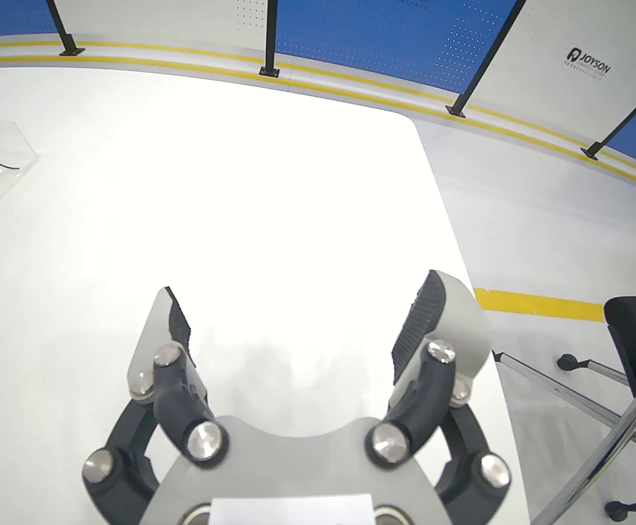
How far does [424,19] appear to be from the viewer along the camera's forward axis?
4.875ft

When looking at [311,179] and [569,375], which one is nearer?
[311,179]

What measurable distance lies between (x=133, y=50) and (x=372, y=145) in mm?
2127

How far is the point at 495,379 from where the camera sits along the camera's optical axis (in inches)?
8.43

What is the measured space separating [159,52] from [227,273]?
2.181 meters

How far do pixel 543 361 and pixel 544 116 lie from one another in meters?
1.985

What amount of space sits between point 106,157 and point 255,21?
188.9 cm

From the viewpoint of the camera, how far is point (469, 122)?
2053 mm

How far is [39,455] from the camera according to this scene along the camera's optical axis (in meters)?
0.127

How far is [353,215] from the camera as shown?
0.931 feet

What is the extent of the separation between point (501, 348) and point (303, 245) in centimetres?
123.8

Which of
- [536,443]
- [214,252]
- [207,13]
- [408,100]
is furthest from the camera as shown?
[408,100]

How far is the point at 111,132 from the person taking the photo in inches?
11.44

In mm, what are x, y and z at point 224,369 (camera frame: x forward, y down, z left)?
(176, 78, 68)

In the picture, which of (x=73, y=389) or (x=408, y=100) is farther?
(x=408, y=100)

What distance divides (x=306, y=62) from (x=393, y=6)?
0.650m

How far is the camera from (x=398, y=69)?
5.712 ft

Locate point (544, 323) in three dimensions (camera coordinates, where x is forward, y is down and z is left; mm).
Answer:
(1212, 304, -1103)

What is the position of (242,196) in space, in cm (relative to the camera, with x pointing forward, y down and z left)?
(26.9, -6.7, 8.4)

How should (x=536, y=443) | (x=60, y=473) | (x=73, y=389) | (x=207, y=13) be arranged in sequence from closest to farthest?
(x=60, y=473)
(x=73, y=389)
(x=536, y=443)
(x=207, y=13)

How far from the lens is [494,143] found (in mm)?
1963

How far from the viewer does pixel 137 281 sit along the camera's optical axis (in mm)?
198

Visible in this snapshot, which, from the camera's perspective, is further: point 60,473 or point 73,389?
point 73,389
